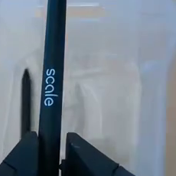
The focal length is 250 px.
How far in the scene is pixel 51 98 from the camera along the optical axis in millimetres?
101

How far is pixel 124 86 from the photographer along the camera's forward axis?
0.231 metres

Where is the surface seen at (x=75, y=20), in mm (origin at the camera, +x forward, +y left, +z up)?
(249, 13, 66)

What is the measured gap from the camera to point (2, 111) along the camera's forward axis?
0.751 feet

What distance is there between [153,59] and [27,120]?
0.409ft

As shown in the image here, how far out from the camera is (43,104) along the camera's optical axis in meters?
0.101

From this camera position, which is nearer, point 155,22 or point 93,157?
point 93,157

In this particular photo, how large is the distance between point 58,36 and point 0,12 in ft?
0.569

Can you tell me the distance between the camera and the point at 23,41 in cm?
24.6

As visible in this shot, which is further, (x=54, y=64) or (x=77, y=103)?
(x=77, y=103)

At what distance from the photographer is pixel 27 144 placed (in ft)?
0.282

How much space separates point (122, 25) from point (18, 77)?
0.109m

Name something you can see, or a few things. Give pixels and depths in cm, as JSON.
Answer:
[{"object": "black pen", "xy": [51, 76], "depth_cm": 10.4}]

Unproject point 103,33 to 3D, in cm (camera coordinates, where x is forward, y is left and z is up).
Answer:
(24.5, -1.2, 5.1)

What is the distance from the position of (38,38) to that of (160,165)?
0.159 metres

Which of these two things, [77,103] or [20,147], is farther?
[77,103]

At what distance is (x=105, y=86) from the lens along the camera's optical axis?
0.761ft

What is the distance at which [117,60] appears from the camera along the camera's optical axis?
238mm
